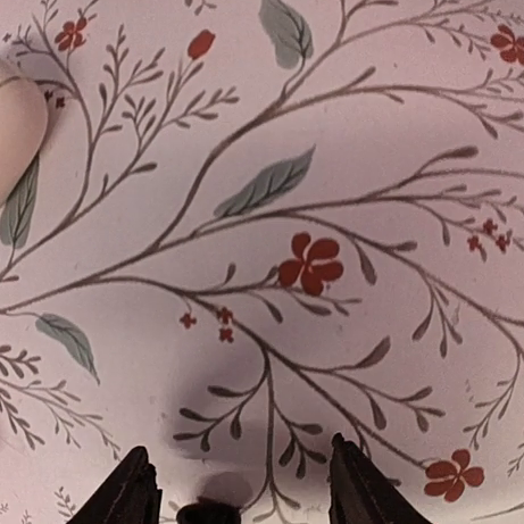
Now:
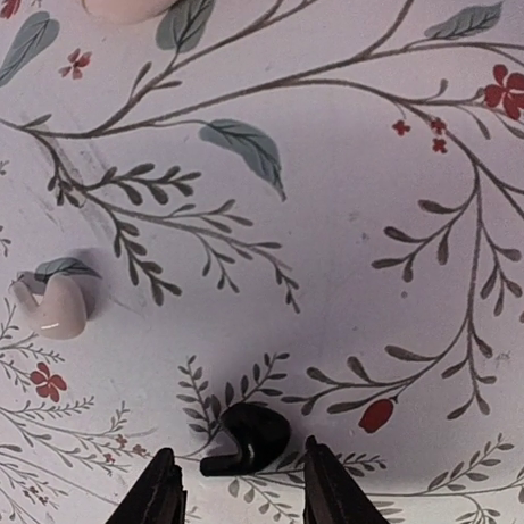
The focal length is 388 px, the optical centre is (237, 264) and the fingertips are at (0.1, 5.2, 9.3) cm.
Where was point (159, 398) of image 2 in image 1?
[47, 511]
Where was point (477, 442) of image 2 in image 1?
out of view
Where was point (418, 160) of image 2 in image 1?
[206, 351]
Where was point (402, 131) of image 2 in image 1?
[189, 324]
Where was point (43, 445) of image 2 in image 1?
out of view
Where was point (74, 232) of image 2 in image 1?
out of view
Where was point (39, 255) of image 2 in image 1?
out of view
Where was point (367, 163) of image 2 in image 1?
[159, 355]
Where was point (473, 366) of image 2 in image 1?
[282, 516]
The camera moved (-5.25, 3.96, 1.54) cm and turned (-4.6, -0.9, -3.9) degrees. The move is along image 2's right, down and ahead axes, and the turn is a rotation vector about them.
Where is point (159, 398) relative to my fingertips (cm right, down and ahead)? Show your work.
In image 1: (47, 511)
Lens distortion: too large to triangulate
Depth ≈ 10.6 cm
Right of the camera ≈ -2.3 cm
Down from the camera ≈ 3.9 cm
Offset = (right, down, depth) - fingertips = (-2.3, 3.9, 10.6) - (0.1, 5.2, 9.3) = (-2.4, -1.3, 1.3) cm
Between the fingers? no
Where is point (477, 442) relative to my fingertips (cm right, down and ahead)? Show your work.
In image 1: out of view, so can't triangulate
Depth ≈ 8.8 cm
Right of the camera ≈ 6.9 cm
Down from the camera ≈ 5.1 cm
Offset = (right, down, depth) - fingertips = (6.9, 5.1, 8.8) - (0.1, 5.2, 9.3) = (6.8, -0.1, -0.5) cm
Between the fingers? no
